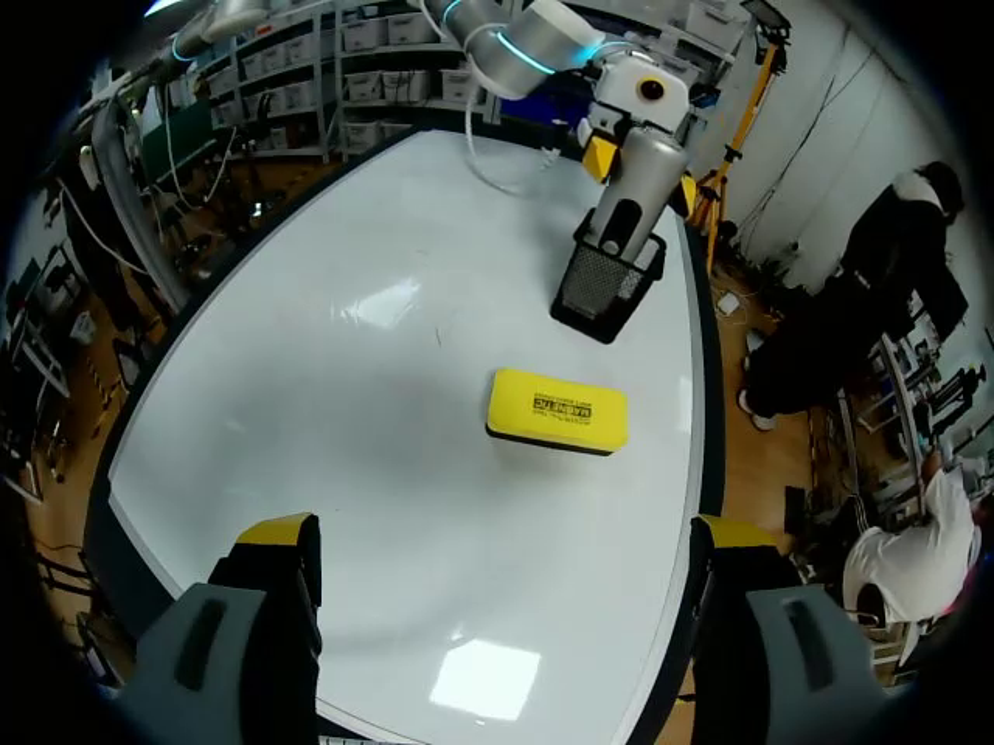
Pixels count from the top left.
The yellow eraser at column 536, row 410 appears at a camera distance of 24.1 cm.
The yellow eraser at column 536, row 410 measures 5.1 cm across.
